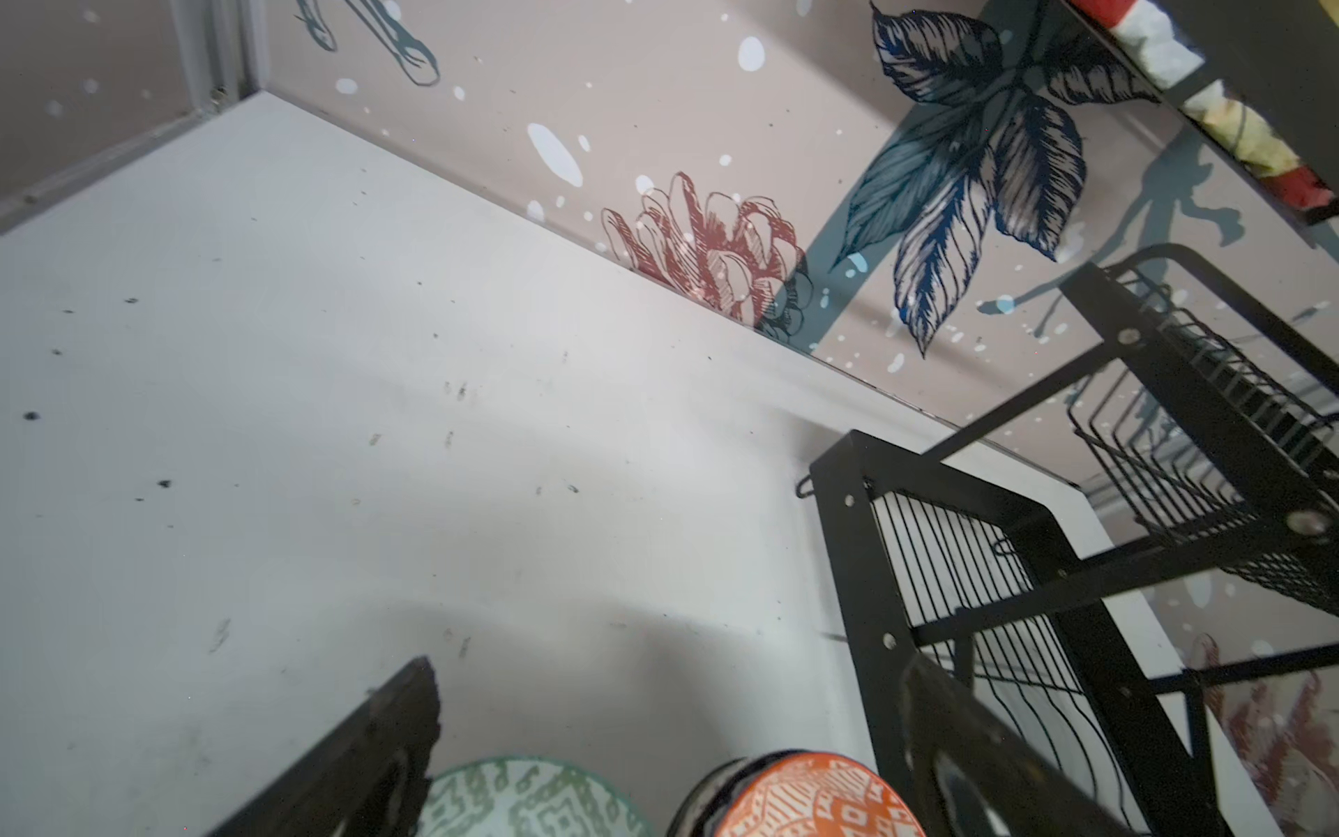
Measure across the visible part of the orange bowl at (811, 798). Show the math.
True size ≈ 7.8 cm
Opposite edges: (691, 793), (896, 793)
Size in pixels = 896 − 691 = 205 px
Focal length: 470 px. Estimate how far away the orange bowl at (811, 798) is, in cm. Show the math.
Depth = focal length × true size / size in pixels = 470 × 7.8 / 205 = 17.9 cm
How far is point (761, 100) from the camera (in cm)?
42.9
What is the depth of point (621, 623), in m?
0.282
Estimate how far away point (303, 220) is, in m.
0.338
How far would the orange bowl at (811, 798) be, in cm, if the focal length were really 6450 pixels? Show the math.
Depth = focal length × true size / size in pixels = 6450 × 7.8 / 205 = 245.4 cm
